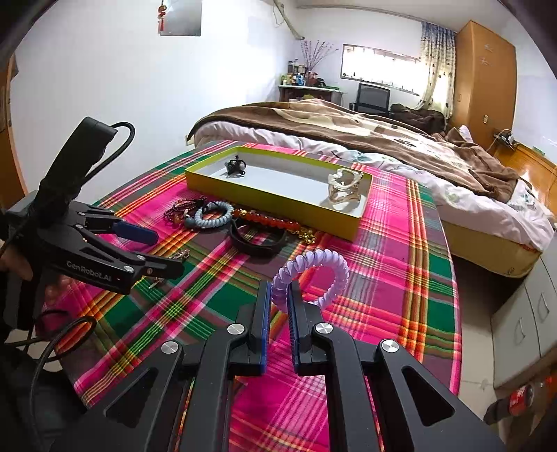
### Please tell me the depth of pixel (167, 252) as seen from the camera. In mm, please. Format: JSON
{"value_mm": 221}

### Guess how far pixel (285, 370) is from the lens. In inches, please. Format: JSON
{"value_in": 5.2}

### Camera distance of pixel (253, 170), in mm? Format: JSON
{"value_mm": 388}

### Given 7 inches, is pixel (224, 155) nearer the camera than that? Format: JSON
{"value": false}

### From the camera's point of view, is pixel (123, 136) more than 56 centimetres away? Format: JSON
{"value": true}

